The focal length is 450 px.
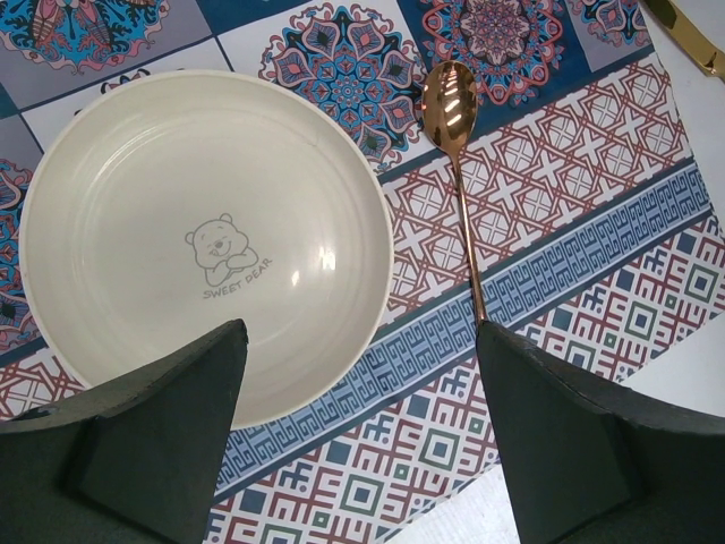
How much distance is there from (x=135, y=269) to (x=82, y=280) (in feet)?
0.092

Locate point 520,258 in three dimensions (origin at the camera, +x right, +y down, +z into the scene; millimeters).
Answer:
(112, -14, 320)

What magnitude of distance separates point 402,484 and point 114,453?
10.77 inches

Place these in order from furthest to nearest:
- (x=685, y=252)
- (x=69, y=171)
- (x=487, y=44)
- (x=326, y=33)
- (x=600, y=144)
(x=685, y=252), (x=600, y=144), (x=487, y=44), (x=326, y=33), (x=69, y=171)

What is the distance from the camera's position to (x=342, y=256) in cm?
28.4

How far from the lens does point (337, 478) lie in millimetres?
300

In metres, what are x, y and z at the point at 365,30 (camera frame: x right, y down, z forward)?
(0.000, -0.161, 0.286)

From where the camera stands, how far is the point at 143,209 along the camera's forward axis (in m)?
0.259

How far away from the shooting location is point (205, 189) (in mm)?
267

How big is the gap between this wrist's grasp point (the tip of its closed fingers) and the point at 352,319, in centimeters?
13.0

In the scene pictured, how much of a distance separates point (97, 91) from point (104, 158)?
4.4 cm

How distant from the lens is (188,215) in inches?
10.46

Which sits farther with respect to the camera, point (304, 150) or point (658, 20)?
point (658, 20)

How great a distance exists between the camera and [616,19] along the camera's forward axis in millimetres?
323

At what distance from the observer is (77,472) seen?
63 mm

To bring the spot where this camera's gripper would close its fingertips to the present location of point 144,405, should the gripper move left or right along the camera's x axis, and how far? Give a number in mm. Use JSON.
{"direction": "left", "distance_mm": 39}

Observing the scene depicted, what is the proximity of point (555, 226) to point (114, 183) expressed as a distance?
292 mm

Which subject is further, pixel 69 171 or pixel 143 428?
pixel 69 171

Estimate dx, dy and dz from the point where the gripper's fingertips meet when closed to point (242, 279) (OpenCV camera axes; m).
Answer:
(-0.074, -0.017, 0.126)

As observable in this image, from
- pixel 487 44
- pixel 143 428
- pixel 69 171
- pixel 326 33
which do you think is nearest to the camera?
pixel 143 428

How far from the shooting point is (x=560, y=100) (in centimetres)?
31.8

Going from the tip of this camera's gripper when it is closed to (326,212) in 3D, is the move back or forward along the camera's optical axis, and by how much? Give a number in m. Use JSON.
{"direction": "forward", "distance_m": 0.131}

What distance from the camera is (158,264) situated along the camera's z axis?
0.264 m

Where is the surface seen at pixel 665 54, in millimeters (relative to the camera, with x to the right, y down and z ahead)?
(228, -170, 334)

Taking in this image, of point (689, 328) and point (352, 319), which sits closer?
point (352, 319)

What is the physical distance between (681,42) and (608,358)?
0.246 metres

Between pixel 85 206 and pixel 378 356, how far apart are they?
0.198 meters
